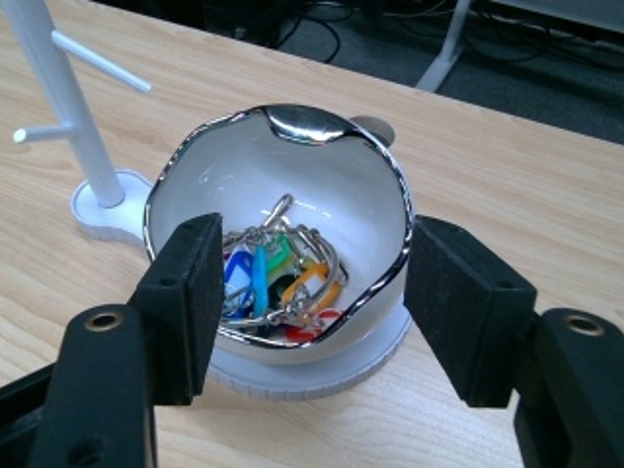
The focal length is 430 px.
The surface at 556,166 is at a depth of 36.1 cm.
The surface at 498,353 is at a depth of 7.8 cm.
The surface at 28,260 is at a depth of 28.6 cm.
The surface at 570,289 is at a depth of 29.0 cm.
The surface at 541,283 is at a depth of 29.2 cm.
